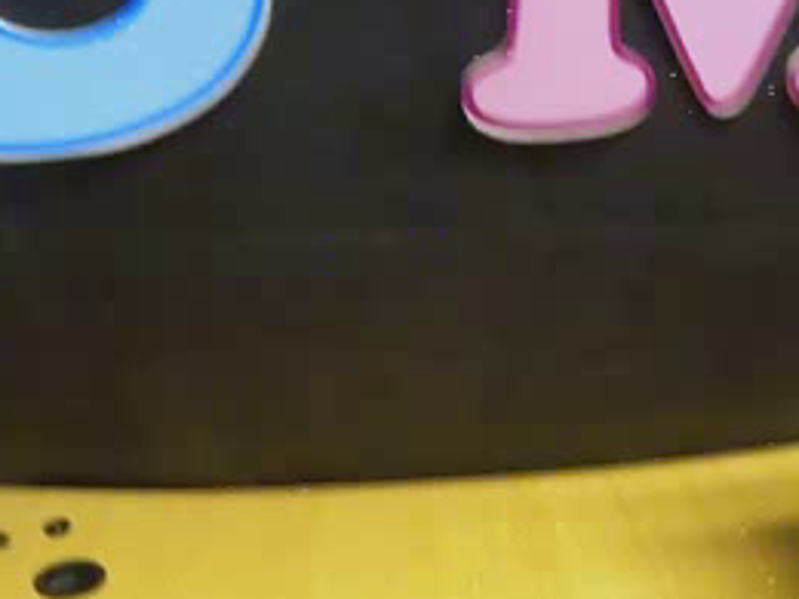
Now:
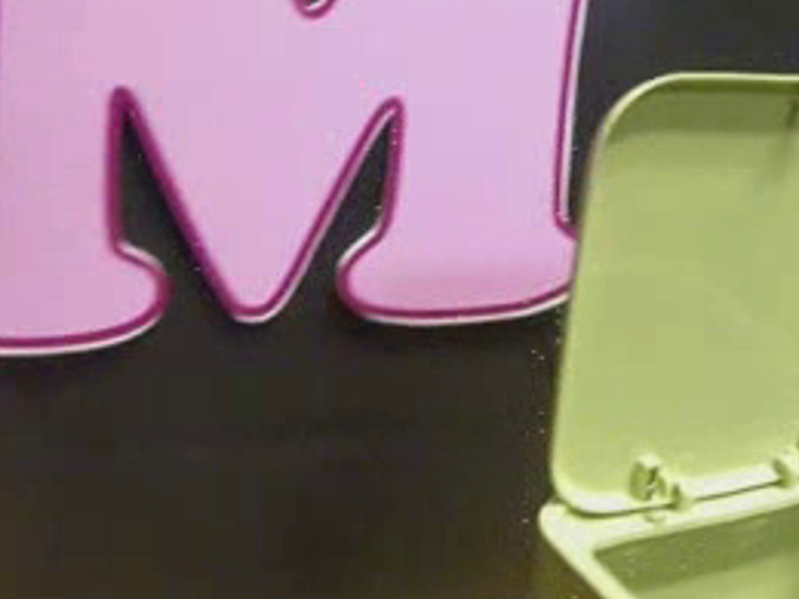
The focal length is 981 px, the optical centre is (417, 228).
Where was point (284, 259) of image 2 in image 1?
[747, 60]
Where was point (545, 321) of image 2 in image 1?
out of view
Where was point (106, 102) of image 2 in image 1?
out of view
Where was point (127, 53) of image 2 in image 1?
out of view
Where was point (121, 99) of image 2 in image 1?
out of view
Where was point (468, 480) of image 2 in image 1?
out of view
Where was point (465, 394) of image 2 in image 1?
out of view
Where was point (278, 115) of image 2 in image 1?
out of view
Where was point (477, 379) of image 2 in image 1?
out of view
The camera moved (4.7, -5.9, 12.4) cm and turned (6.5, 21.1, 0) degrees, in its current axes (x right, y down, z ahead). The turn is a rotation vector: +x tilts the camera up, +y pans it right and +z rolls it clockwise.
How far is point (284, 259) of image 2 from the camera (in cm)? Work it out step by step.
Match in image 1: (747, 60)
Lens distortion: too large to triangulate
Estimated depth ~ 46.8 cm
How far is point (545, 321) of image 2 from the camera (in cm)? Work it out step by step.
Match in image 1: out of view, so can't triangulate
Estimated depth ~ 53.4 cm
